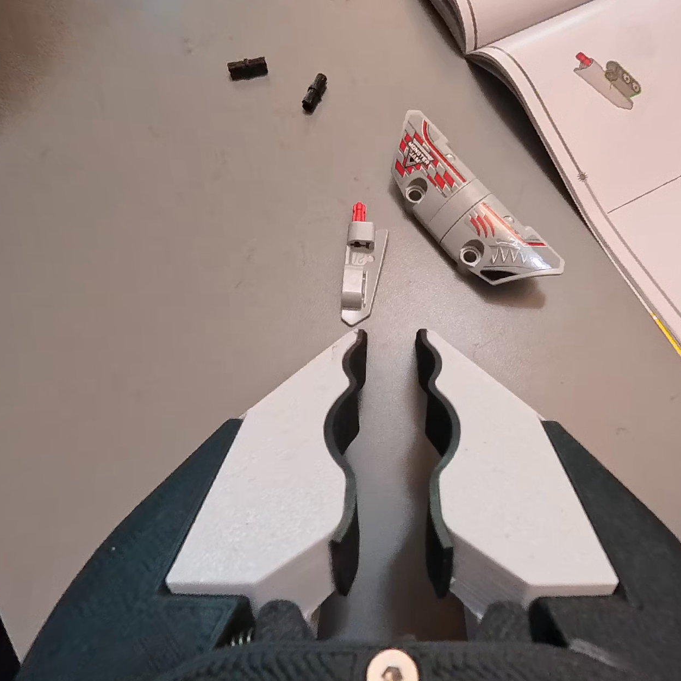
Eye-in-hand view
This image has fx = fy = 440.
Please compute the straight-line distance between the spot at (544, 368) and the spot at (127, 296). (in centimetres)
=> 15.3 centimetres
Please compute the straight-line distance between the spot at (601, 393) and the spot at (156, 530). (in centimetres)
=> 13.8 centimetres
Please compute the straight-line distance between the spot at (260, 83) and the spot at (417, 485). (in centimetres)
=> 17.9 centimetres
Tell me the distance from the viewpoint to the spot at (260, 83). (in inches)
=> 8.0 inches
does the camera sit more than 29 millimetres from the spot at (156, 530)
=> Yes
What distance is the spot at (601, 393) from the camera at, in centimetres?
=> 14.0 centimetres
